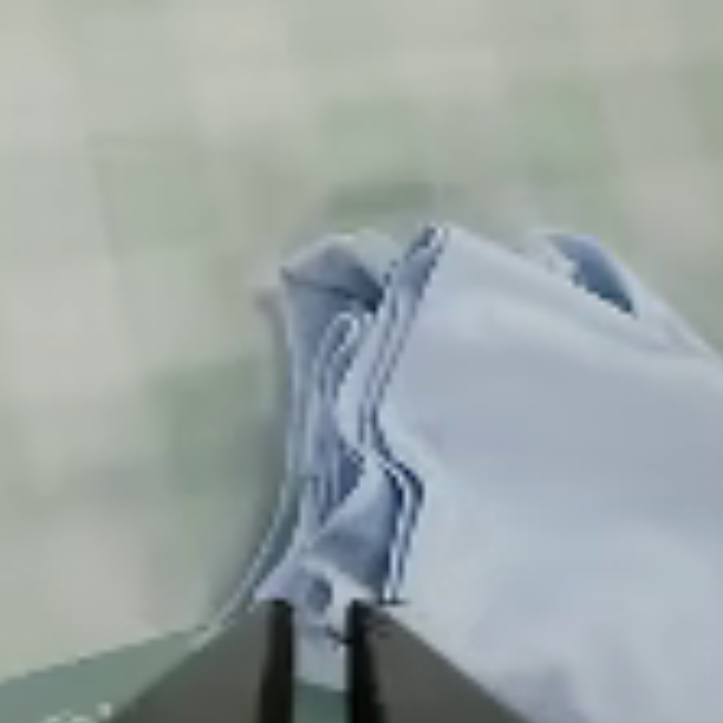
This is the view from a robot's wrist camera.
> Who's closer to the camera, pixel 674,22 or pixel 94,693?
Pixel 94,693
